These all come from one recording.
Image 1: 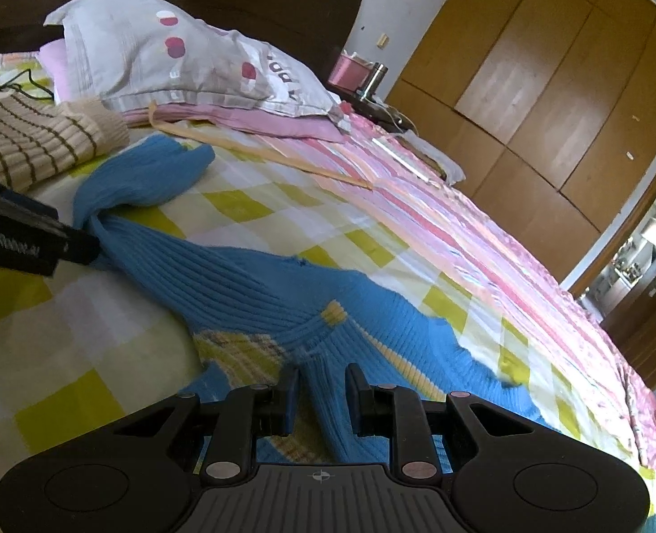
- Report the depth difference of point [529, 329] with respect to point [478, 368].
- 19.0 centimetres
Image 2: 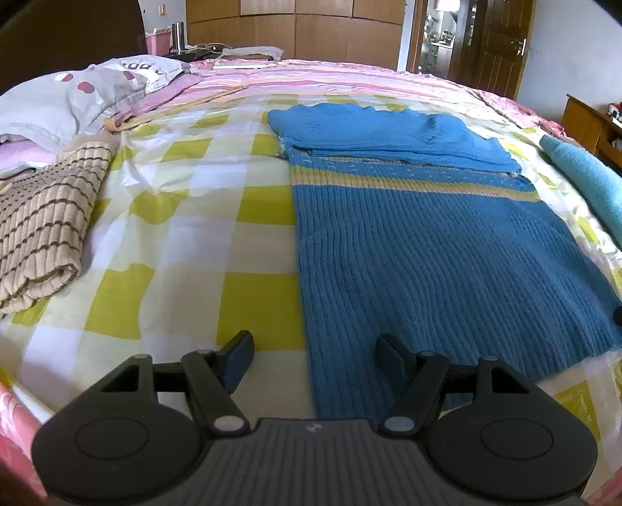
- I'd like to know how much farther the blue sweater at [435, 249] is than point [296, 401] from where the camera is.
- 7.5 centimetres
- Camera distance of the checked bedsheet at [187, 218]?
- 22.3 centimetres
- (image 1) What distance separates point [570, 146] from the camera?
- 155.3 centimetres
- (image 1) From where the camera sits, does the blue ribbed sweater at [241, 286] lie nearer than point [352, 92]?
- yes
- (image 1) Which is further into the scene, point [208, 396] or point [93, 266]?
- point [93, 266]
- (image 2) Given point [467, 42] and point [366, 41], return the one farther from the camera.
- point [467, 42]
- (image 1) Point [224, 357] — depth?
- 16.2 centimetres
